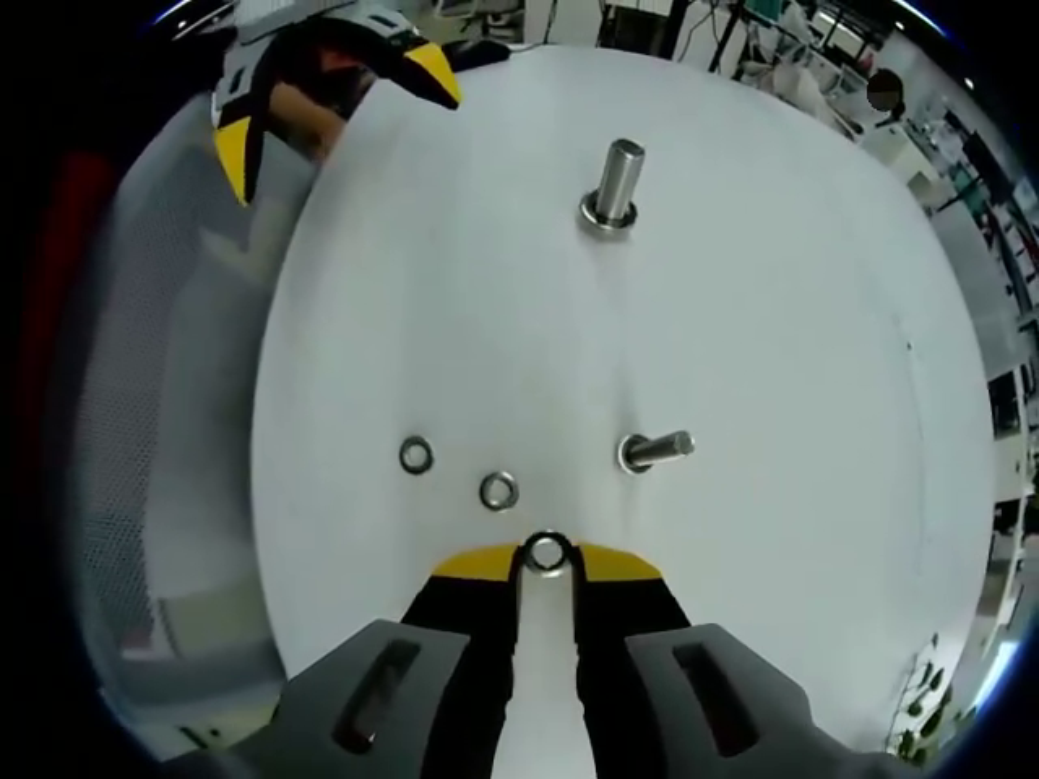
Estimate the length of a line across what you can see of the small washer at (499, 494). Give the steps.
Actual size ≈ 2.0 cm
Edge pixels: (492, 472), (505, 511)
Apparent size = √((505 - 492)² + (511 - 472)²) = 41 px
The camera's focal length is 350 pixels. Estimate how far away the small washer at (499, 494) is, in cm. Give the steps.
Depth = focal length × actual size / apparent size = 350 × 2.0 / 41 = 17.1 cm
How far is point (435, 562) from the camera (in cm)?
15.3
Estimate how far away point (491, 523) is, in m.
0.158
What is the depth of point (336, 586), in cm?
14.7
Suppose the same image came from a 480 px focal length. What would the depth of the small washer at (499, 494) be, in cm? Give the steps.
Depth = focal length × actual size / apparent size = 480 × 2.0 / 41 = 23.4 cm
